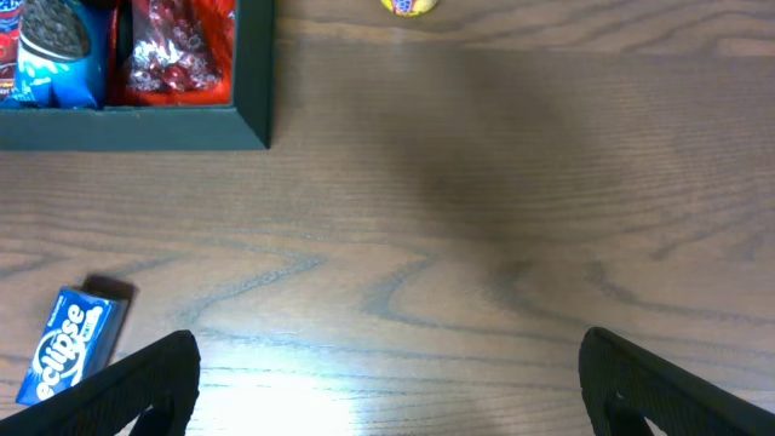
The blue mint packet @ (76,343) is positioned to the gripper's left.
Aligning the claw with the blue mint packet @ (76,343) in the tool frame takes 8 inches left and 4 inches down.
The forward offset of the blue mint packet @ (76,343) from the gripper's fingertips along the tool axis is 5 inches.
